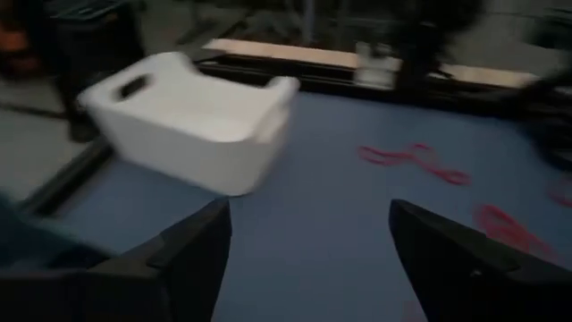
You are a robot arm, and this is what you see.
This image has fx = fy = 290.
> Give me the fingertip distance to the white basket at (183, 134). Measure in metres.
0.187 metres
